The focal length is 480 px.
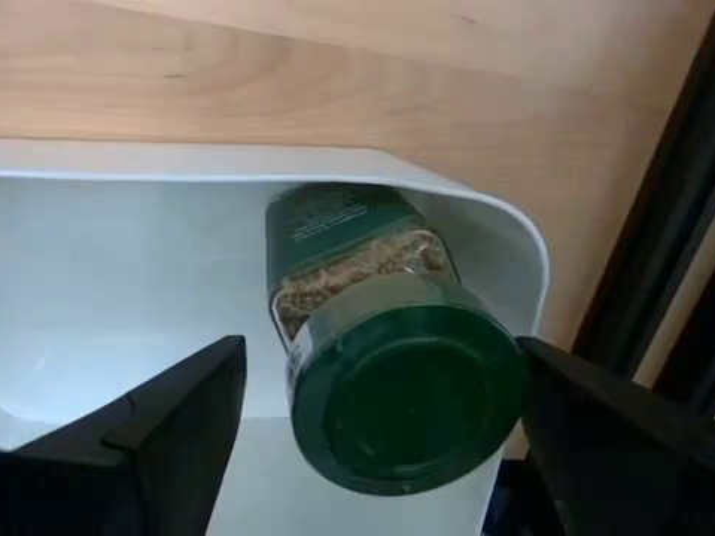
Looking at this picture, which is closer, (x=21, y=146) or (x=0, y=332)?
(x=21, y=146)

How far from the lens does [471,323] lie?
0.09 meters

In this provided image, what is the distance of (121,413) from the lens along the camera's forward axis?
0.07m

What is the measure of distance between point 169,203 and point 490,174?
123 millimetres

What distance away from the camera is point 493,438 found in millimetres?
97

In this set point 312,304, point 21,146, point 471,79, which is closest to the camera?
point 312,304

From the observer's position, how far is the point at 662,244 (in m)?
0.19

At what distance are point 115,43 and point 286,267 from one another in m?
0.10

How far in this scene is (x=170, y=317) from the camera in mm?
195

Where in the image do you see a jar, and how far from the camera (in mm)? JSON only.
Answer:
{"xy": [379, 358], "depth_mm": 86}

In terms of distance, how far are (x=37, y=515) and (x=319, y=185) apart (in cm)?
11.7

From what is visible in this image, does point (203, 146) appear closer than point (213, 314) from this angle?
Yes

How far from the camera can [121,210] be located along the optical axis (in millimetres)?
173

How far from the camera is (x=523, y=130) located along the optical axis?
0.18 metres

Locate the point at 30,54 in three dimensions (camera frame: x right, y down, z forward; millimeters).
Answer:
(-106, -69, 149)

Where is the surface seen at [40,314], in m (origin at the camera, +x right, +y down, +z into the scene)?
(-0.127, 0.019, 0.186)

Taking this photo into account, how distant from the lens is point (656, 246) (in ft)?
0.64

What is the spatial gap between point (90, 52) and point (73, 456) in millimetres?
145
